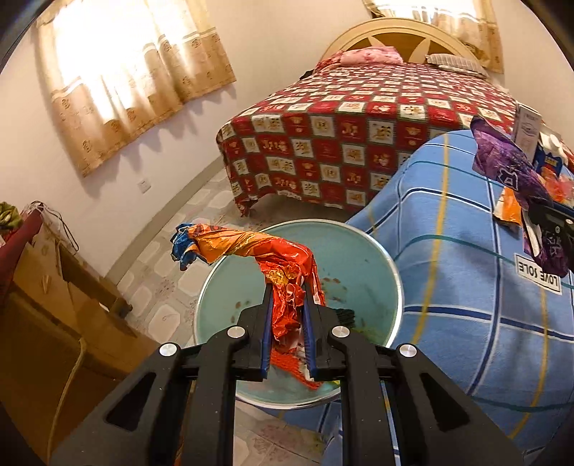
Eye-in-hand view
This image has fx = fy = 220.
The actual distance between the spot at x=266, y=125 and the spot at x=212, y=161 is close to 120 cm.
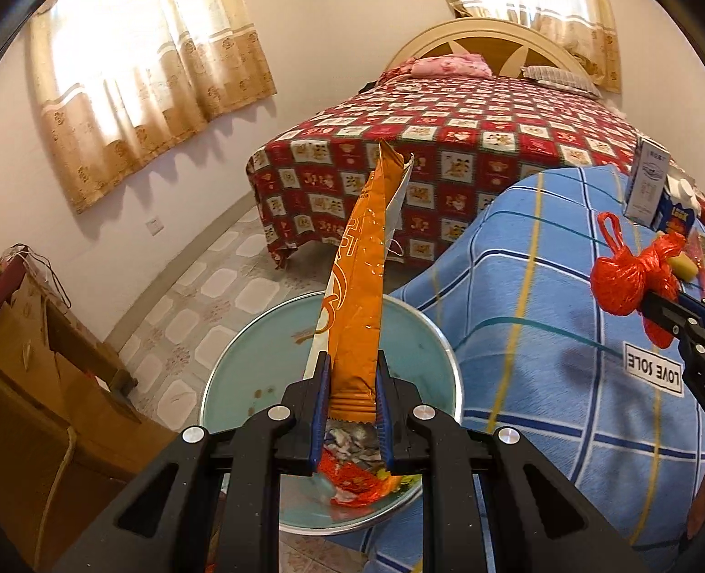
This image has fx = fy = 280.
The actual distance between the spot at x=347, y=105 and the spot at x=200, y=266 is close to 117 cm.
